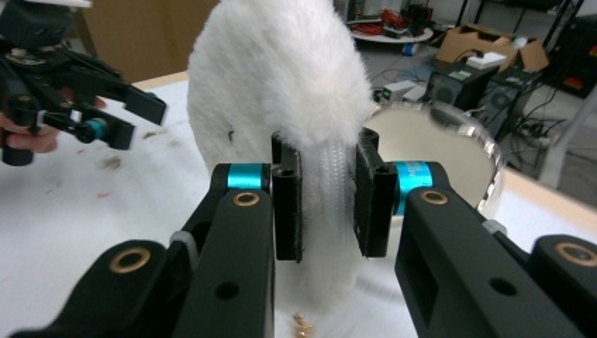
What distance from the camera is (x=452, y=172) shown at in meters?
0.24

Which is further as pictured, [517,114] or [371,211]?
[517,114]

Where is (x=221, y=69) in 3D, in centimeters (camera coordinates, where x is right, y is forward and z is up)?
(-3.2, 12.7, 4.1)

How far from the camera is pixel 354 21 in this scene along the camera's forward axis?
2816 mm

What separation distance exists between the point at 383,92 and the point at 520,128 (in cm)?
78.1

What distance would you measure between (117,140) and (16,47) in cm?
10.7

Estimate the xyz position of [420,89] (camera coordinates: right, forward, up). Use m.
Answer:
(0.718, 1.795, 0.465)

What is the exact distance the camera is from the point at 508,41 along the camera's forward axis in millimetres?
2086

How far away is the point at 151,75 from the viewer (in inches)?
68.44

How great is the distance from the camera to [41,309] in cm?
22.4

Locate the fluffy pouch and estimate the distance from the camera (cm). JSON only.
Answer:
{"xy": [282, 78], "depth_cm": 10.7}

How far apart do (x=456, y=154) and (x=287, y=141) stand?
0.615ft

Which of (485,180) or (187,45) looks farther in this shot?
(187,45)

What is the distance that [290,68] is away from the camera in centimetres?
10.6

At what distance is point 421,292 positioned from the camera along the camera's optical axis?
70 millimetres

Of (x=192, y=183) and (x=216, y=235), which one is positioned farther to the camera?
(x=192, y=183)

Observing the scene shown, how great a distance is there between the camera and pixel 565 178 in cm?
145.1

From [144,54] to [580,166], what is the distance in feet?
7.68
